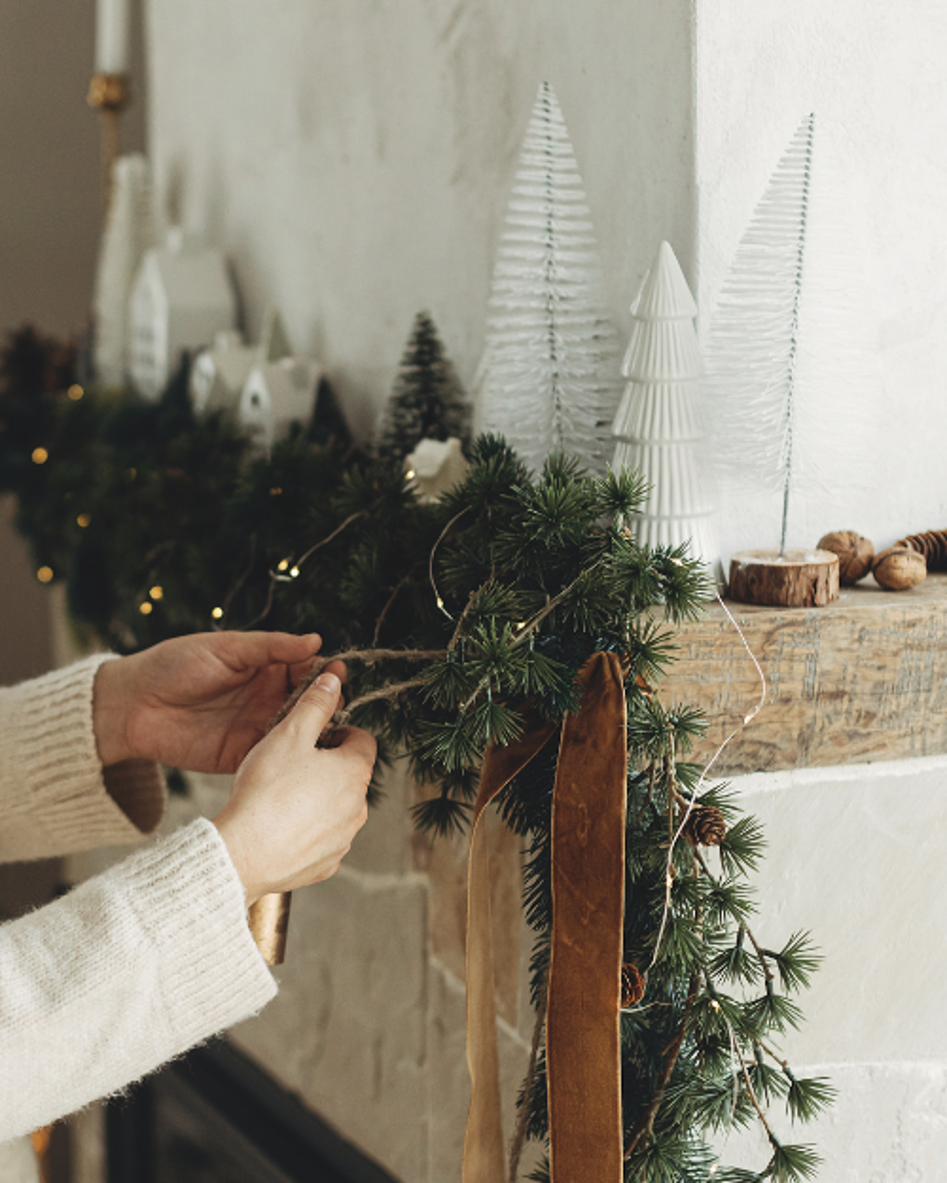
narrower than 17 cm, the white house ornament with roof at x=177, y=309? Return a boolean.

True

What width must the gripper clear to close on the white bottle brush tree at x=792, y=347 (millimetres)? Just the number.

99

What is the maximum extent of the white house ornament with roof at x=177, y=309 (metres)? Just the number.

0.171

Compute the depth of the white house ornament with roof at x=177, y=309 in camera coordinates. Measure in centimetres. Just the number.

172.5

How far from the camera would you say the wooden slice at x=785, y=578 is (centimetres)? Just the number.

104.1

